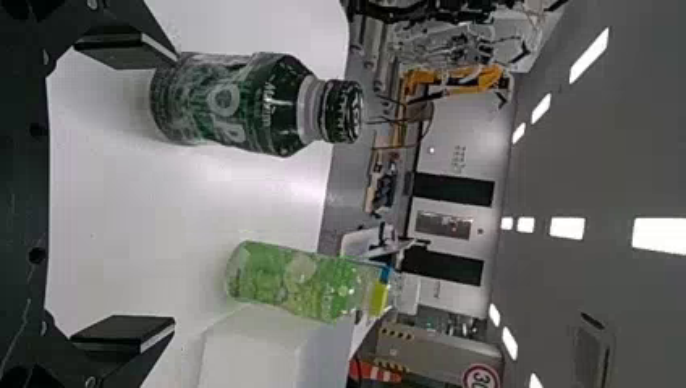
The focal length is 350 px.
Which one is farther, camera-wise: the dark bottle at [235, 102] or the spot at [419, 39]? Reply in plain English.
Probably the spot at [419, 39].
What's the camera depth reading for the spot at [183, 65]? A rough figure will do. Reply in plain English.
Depth: 22 cm.
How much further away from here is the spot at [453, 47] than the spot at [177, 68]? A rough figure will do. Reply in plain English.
It's 358 cm deeper.
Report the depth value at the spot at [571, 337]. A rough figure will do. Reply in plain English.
About 418 cm from the camera.
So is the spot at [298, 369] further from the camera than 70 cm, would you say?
No.
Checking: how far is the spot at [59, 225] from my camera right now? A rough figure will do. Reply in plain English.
About 18 cm.
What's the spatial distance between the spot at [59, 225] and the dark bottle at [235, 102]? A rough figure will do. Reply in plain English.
Looks like 11 cm.
